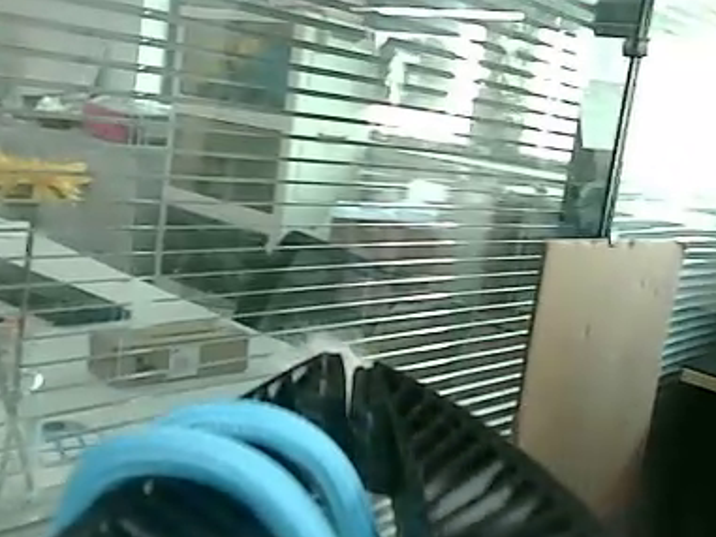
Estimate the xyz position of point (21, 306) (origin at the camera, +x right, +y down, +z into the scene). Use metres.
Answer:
(-0.260, 0.030, 0.671)

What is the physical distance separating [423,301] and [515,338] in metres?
0.193

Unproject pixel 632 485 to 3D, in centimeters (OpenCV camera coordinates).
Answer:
(46.7, 36.9, 142.9)

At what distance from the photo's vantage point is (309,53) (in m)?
0.783

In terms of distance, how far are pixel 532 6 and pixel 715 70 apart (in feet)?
1.595

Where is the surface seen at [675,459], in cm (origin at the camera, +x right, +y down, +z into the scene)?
(58.0, 34.8, 153.0)

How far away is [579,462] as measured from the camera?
1.278 metres

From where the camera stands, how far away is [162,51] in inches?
26.94

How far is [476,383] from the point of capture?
107.8cm

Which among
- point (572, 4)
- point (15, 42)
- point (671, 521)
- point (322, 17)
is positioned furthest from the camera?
point (671, 521)

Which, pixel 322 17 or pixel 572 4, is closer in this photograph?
pixel 322 17

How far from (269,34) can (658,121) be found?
70.2 centimetres

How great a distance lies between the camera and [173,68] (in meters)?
0.696

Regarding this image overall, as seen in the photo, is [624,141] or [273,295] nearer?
[273,295]

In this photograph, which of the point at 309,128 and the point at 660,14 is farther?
the point at 660,14

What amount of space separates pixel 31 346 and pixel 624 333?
895mm

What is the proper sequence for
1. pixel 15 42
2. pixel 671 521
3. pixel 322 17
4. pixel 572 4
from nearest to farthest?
pixel 15 42 → pixel 322 17 → pixel 572 4 → pixel 671 521

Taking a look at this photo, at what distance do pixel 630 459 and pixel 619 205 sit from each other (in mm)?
459

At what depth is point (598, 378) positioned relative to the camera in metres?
1.256

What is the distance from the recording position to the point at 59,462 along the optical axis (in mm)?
744

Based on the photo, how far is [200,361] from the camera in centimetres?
80.6

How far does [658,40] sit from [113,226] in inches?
32.69

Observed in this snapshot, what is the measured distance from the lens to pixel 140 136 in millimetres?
693
